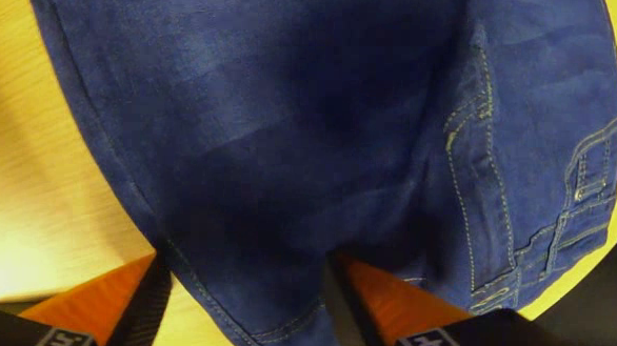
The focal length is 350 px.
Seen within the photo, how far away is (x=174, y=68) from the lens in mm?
115

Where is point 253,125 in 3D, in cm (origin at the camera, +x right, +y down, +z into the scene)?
(-2.1, -2.1, 12.8)

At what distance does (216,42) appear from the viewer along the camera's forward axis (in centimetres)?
11.6

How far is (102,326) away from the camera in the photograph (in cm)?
7.9

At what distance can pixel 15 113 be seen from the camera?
0.346 ft

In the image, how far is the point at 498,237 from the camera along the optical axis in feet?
0.508

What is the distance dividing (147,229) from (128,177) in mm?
27

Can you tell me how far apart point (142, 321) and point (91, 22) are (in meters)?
0.134

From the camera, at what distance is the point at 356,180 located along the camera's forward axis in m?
0.142

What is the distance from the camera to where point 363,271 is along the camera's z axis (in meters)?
0.131

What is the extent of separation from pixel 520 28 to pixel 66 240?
0.257m

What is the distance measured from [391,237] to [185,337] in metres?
0.119

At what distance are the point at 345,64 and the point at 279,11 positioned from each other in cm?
3.6

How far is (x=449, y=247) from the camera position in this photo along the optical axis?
151 mm

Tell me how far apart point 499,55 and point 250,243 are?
0.154m

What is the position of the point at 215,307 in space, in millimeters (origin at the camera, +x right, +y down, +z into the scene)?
(-40, 74, 144)

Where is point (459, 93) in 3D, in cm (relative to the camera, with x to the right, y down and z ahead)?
(7.1, -3.7, 14.0)

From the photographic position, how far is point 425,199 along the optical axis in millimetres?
148
